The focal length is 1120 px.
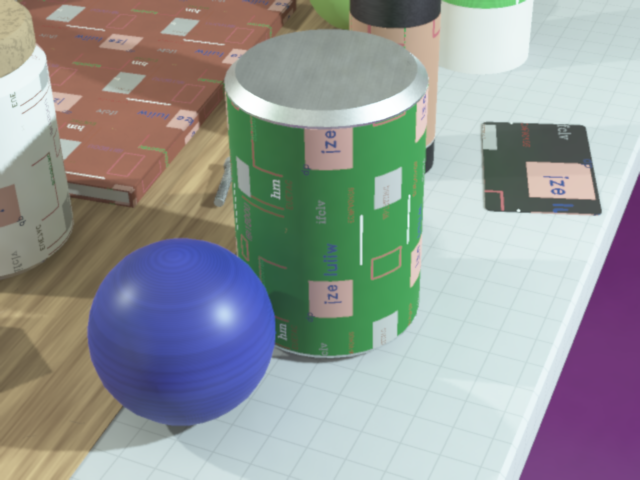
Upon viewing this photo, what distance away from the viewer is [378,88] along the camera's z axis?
1.279 feet

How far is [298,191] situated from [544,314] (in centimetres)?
13.0

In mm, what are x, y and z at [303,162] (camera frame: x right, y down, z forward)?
(-6, -27, 385)

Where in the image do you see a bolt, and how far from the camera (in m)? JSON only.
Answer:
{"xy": [224, 184], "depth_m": 0.535}

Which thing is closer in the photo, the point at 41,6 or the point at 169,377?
the point at 169,377

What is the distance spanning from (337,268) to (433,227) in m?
0.115

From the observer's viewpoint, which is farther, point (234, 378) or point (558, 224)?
point (558, 224)

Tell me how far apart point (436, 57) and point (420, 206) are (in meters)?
0.124

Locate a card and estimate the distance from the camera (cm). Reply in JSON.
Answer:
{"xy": [539, 169], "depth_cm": 55.3}

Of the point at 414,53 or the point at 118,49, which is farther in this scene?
the point at 118,49

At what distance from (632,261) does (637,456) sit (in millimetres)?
443

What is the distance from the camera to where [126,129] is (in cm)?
57.4

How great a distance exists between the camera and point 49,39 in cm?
66.7

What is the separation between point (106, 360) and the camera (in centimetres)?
37.9

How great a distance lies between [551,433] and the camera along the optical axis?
1502 millimetres

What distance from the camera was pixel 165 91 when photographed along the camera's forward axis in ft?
1.996

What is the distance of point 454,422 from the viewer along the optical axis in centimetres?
41.0

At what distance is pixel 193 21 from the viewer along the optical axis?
68.5 cm

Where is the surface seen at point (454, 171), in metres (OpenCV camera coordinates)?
(0.067, -0.034, 0.554)
